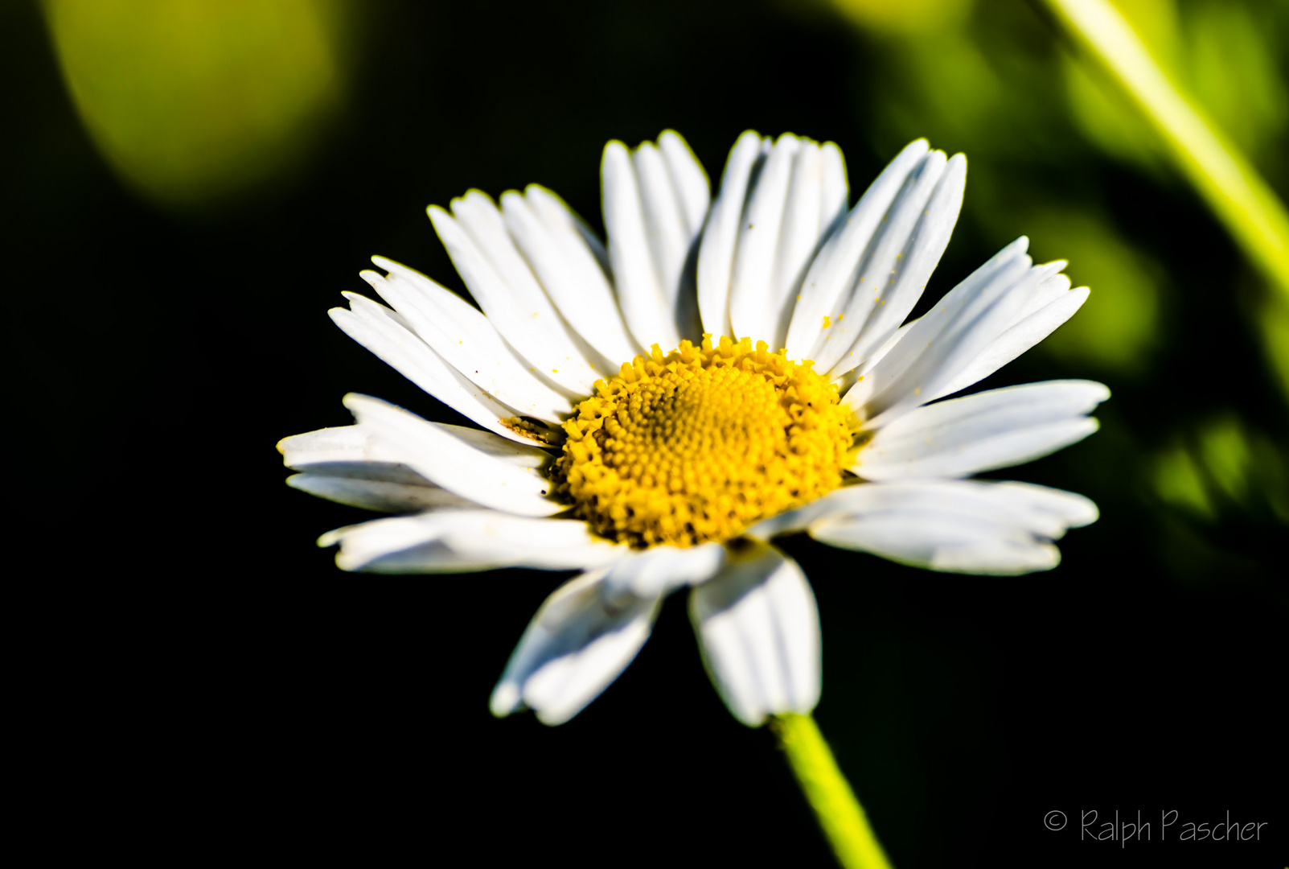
What distance separates the daisy flower near (704, 409) from the disc floret near (703, 444)? Give it in millimetres. Roughly is fine. Format: JSON
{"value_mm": 2}
Tell me how long the white petal near (945, 524) is, end to end. Give it in millimetres. Roughly is fine. Format: JSON
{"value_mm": 12}
Planning a pinch grasp on the daisy flower: how wide is it? Give it in millimetres. Roughly is fine. Format: JSON
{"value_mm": 37}
how long is the thing, the disc floret
Give it in millimetres. Roughly is fine. Format: JSON
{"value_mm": 14}
